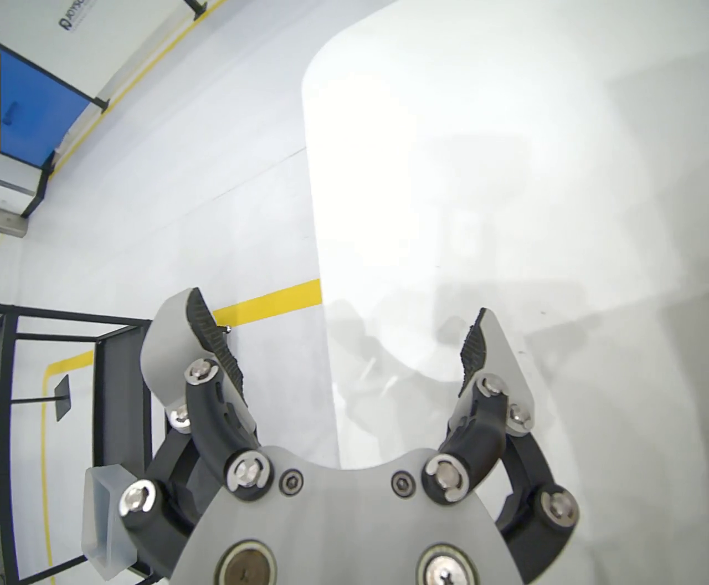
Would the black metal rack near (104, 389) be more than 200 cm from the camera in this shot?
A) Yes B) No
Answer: B)
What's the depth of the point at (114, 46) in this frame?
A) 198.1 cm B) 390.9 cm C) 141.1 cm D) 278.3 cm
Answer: A)
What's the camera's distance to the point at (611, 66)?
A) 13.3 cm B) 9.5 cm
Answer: A)
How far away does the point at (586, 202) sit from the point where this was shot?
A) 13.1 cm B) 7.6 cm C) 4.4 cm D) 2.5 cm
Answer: A)
